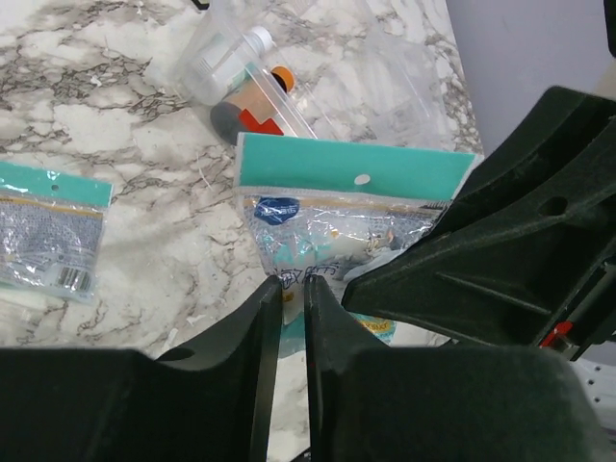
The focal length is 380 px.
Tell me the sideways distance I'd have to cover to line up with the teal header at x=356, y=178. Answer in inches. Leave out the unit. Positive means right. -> +0.9
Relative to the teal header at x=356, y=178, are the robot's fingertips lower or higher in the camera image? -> lower
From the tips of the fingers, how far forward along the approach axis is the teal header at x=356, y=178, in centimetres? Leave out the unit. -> 1.1
